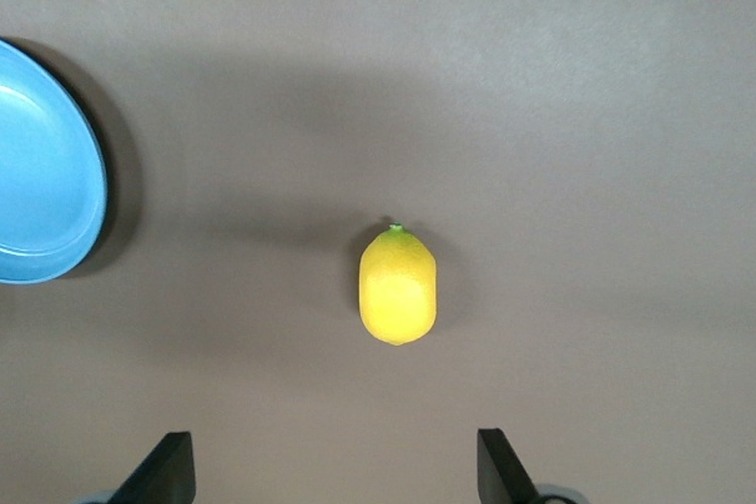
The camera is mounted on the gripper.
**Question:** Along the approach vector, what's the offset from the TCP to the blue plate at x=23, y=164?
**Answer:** About 23.6 cm along the axis.

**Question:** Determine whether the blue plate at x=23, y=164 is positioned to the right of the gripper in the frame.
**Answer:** No.

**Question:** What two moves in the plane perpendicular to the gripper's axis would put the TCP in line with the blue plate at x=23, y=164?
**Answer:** It's 26.4 cm to the left and 11.1 cm up in the gripper's frame.

